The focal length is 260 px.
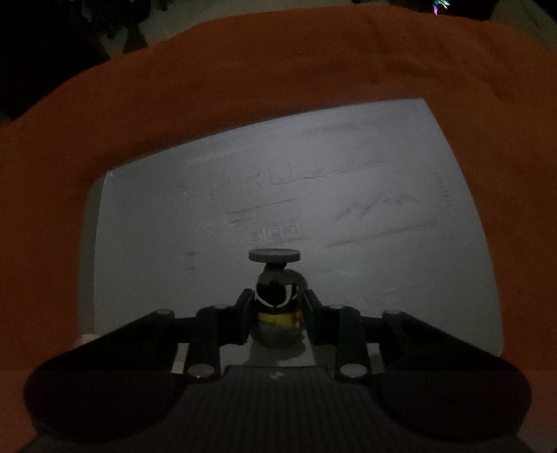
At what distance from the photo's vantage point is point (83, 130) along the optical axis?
0.34 metres

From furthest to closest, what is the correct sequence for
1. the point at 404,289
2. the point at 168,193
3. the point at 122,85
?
the point at 122,85, the point at 168,193, the point at 404,289

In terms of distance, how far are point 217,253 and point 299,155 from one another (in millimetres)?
129

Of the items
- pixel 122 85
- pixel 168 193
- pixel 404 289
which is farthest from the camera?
pixel 122 85

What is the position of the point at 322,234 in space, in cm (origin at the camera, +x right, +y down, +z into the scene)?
(3.9, -0.4, 23.7)

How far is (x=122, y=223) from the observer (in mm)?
274

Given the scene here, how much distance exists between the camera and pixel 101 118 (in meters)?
0.34

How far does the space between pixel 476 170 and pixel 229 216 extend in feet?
0.98

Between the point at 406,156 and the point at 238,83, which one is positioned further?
the point at 238,83

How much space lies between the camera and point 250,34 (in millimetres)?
344

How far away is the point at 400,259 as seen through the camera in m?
0.22

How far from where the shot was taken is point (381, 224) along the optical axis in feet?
0.76

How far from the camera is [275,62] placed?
31.9cm

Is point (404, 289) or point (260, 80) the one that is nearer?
point (404, 289)

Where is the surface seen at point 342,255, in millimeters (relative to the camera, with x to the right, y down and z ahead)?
(56, 15, 231)

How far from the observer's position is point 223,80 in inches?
12.64

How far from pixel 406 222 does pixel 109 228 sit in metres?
0.34

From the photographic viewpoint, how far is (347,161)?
0.25 metres

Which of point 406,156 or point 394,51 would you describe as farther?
point 394,51

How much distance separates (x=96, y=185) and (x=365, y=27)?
0.51 metres

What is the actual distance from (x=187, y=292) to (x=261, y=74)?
11.86 inches

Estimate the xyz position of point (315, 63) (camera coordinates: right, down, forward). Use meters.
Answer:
(0.050, -0.252, 0.312)

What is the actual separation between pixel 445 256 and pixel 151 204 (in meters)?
0.32
